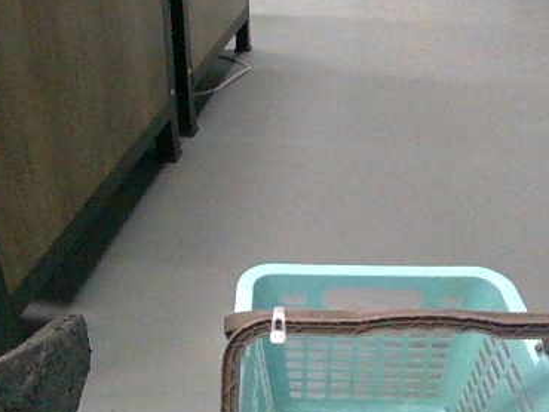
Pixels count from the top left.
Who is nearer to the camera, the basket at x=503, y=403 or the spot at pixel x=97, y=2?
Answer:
basket at x=503, y=403
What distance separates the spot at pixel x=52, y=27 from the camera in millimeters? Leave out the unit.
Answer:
745
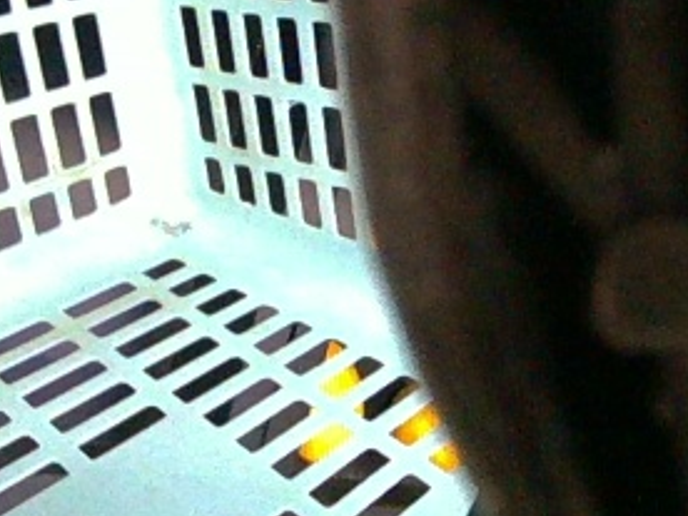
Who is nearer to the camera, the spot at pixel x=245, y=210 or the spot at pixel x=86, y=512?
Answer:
spot at pixel x=86, y=512
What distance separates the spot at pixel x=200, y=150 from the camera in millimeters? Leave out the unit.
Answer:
343
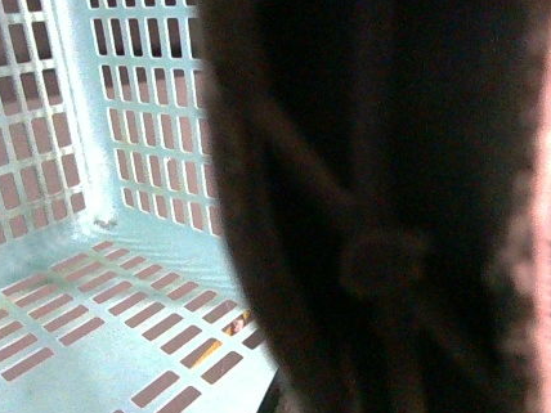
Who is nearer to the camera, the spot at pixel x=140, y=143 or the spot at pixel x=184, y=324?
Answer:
spot at pixel x=184, y=324
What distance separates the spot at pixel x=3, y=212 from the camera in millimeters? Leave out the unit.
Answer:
303
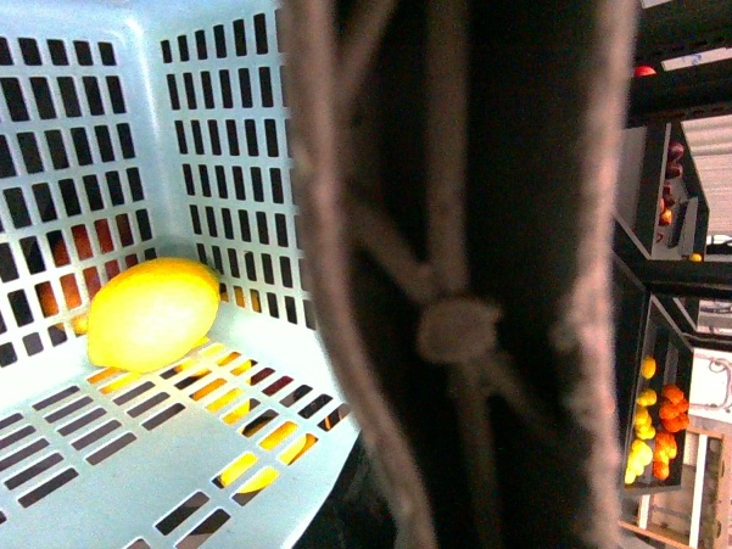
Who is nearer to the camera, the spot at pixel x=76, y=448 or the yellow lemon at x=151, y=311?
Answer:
spot at pixel x=76, y=448
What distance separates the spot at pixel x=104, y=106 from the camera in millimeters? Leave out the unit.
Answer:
277
